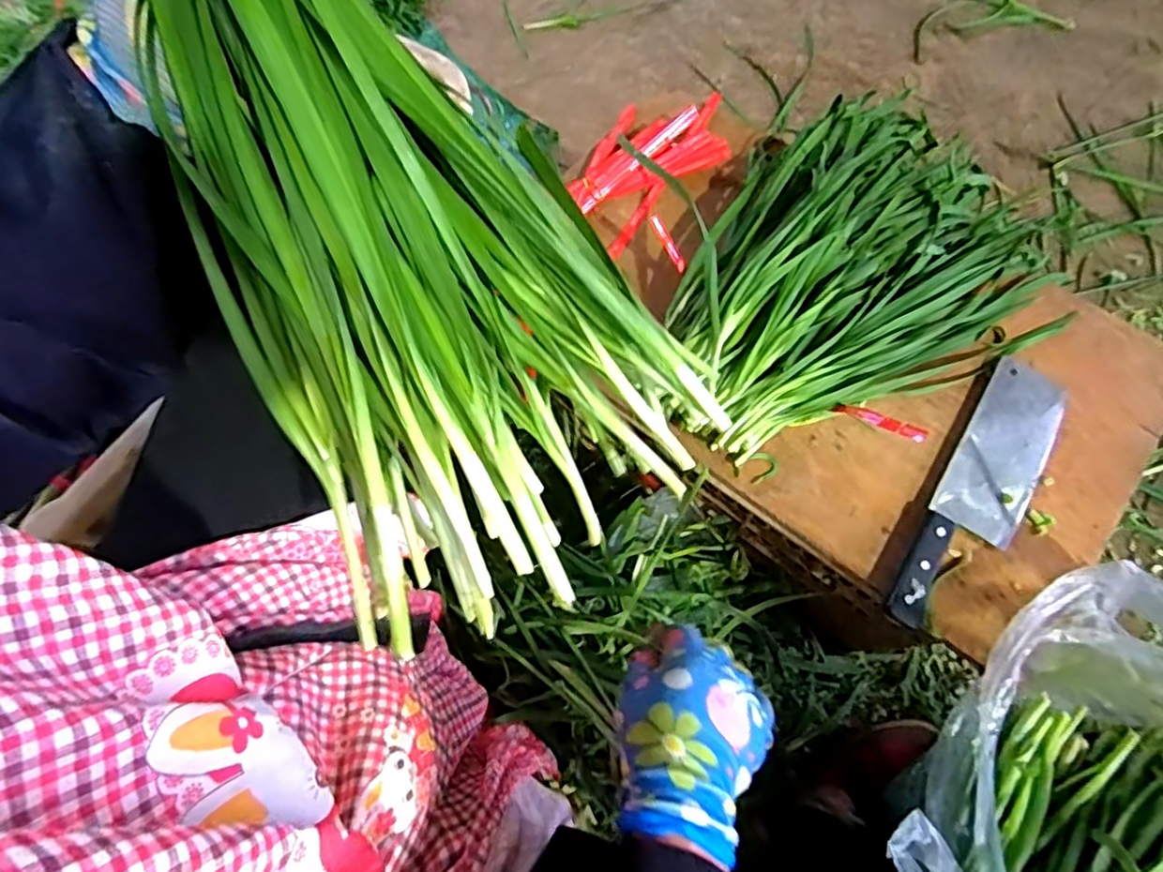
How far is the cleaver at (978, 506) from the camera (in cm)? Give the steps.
Opposite edges: (1042, 372), (918, 629)
Actual size ≈ 23.8 cm
Apparent size = sqrt((1042 - 918)^2 + (629 - 372)^2) = 285 px
Focal length ≈ 610 px
Depth = focal length * actual size / apparent size = 610 * 23.8 / 285 = 50.9 cm
